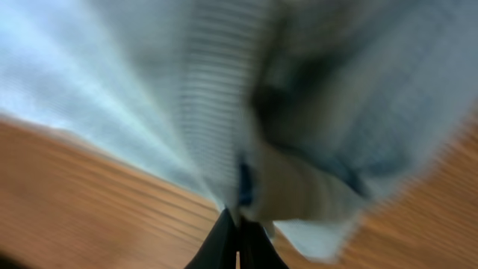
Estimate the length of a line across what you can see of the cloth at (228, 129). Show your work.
Physical span ≈ 19.3 cm
Opposite edges: (65, 129), (456, 129)
Span in pixels = 456 − 65 = 391 px
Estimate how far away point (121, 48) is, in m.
0.110
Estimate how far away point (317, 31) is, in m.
0.090
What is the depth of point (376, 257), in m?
0.130
